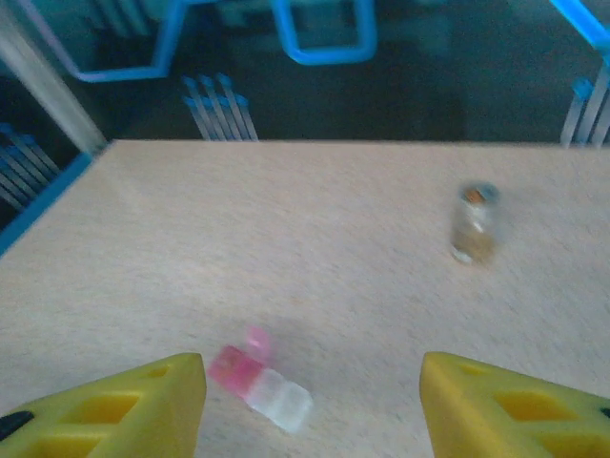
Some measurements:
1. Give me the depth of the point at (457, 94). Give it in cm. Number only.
52.0
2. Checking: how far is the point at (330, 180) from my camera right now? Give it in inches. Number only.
23.1
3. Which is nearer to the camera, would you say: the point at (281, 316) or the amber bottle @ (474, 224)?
amber bottle @ (474, 224)
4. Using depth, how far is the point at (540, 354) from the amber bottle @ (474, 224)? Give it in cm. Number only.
13.9
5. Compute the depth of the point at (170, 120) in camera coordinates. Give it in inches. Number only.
29.4
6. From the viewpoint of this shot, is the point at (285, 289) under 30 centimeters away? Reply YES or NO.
NO.
